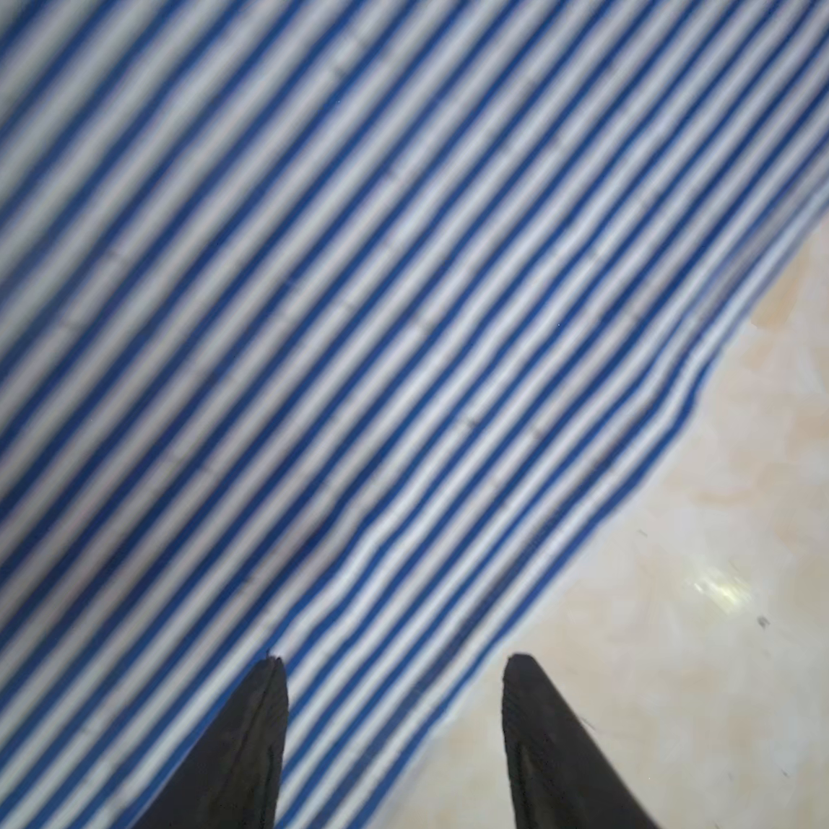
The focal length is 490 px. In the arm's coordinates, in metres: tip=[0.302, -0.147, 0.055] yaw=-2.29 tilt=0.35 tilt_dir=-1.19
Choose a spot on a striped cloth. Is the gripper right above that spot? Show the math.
Striped cloth: at (210, 326)
Spot straight below the gripper: (353, 580)
Gap right in the picture ≈ -0.036 m
Gap up in the picture ≈ 0.068 m
Picture right, in the arm's axes = (cos(yaw), sin(yaw)) = (cos(-2.29), sin(-2.29)) = (-0.659, -0.752)
Picture up, in the arm's axes = (-sin(yaw), cos(yaw)) = (0.752, -0.659)
Move = gap right × picture right + gap up × picture up = -0.036 × (-0.659, -0.752) + 0.068 × (0.752, -0.659) = (0.075, -0.018) m
Goal = tip + move = (0.302, -0.147) + (0.075, -0.018) = (0.377, -0.165) m
Distance to move = √(0.075² + (-0.018)²) = 0.077 m
Lined up (within 0.02 m)? 0.077 ≥ 0.02, so no
